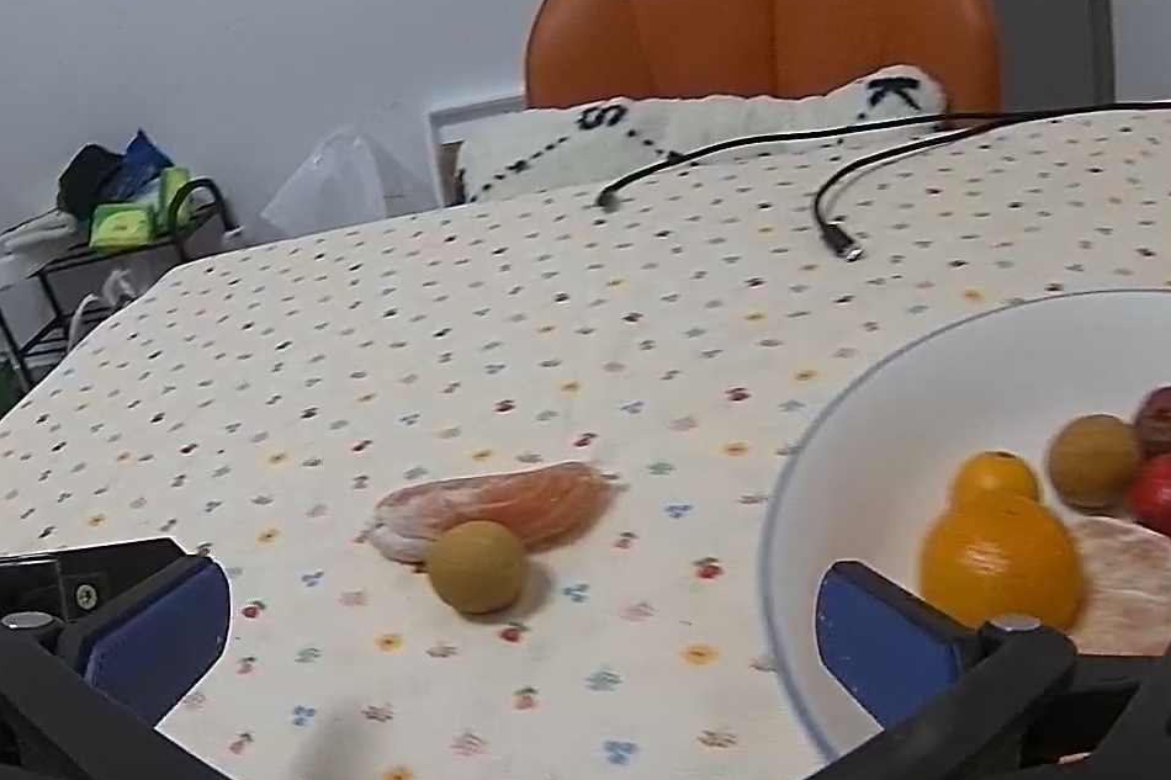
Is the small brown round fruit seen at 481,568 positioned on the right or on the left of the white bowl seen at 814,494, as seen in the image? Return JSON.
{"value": "left"}

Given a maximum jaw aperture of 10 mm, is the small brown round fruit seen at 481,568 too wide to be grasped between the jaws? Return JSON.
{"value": true}

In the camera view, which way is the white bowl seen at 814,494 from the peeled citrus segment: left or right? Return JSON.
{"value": "right"}

